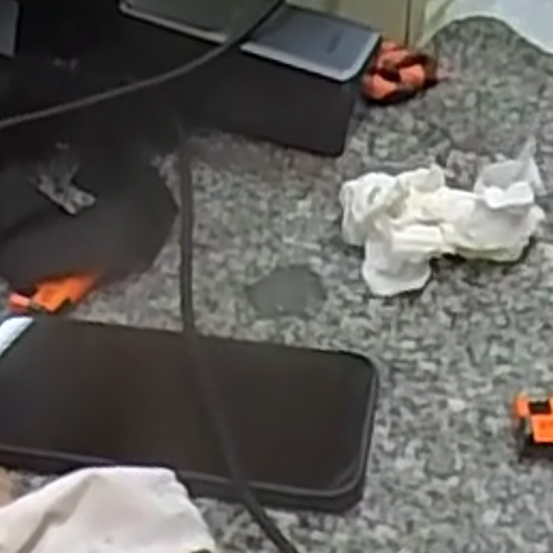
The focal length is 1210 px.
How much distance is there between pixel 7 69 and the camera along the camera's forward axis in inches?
22.38

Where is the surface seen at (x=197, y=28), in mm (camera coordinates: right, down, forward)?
(-40, -125, 619)

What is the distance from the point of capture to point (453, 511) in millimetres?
453

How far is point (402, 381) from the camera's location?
50.7cm

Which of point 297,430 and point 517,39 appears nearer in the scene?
point 297,430

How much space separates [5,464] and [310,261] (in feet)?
0.590

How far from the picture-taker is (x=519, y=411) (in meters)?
0.479

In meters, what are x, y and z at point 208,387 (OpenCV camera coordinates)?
(-0.027, 0.044, 0.477)

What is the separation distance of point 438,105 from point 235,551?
319 mm

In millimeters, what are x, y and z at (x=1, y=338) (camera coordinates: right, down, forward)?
(-113, 25, 490)

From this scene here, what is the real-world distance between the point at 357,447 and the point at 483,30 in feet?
1.110

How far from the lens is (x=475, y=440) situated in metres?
0.480

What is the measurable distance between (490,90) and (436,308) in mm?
191

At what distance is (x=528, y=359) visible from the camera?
0.516m

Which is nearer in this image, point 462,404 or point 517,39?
point 462,404

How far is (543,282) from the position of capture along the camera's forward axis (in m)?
0.554

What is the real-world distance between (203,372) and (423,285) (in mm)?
120

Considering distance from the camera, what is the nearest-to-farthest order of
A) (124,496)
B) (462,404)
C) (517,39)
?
(124,496)
(462,404)
(517,39)

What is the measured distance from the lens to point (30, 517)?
41.7 centimetres

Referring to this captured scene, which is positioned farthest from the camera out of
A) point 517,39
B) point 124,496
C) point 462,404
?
point 517,39

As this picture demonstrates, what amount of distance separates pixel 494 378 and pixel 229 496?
12.6 cm

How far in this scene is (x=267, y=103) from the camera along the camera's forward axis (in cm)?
64.3
